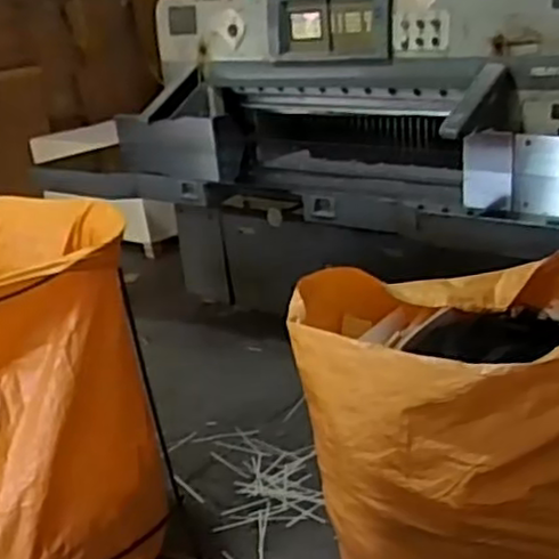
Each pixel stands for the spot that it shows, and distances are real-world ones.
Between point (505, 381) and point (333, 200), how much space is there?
171.2cm

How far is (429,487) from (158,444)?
3.484 feet

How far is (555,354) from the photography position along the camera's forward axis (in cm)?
107.0

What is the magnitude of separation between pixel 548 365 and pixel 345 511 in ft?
1.413

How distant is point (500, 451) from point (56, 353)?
1095 millimetres

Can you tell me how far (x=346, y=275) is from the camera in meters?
1.610

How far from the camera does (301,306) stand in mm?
1495

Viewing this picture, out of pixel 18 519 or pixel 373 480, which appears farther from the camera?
pixel 18 519

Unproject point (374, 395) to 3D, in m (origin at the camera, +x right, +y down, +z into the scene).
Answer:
(0.151, 0.183, 1.206)

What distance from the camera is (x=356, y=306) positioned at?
5.347 feet

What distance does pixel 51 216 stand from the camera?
2168mm

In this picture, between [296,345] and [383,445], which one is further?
[296,345]

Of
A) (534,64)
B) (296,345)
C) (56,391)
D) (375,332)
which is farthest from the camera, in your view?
(534,64)

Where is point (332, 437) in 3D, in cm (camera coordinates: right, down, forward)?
(8.8, 26.4, 126.7)

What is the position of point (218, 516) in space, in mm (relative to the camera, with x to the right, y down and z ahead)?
(-191, 739, 2369)

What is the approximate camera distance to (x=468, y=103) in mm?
2663

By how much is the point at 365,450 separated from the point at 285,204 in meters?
1.817

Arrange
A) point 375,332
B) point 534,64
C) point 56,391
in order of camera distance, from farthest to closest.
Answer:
point 534,64
point 56,391
point 375,332

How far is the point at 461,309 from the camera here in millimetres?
1639

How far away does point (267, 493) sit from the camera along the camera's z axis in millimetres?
2433

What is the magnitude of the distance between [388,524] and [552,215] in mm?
1916

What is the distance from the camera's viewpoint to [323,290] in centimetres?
157.1

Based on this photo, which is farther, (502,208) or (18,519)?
(502,208)
